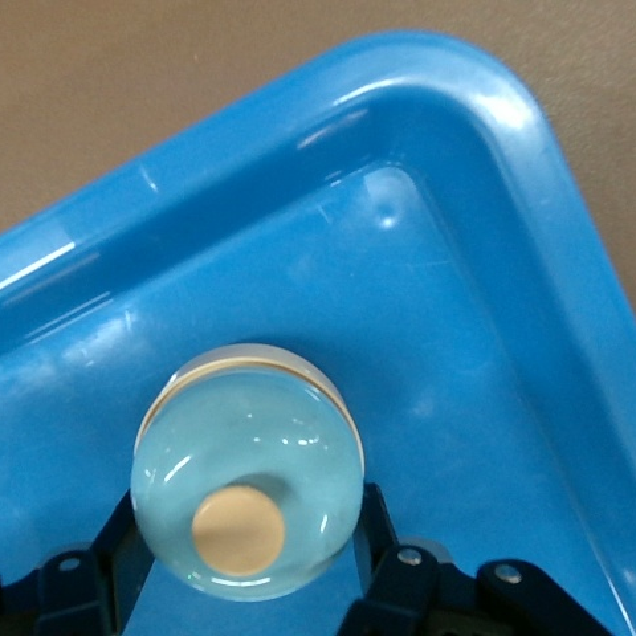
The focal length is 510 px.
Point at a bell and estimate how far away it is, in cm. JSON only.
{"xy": [247, 472], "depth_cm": 10.8}
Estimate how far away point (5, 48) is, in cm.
15.3
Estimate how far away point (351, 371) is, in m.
0.154
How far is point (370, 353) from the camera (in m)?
0.153
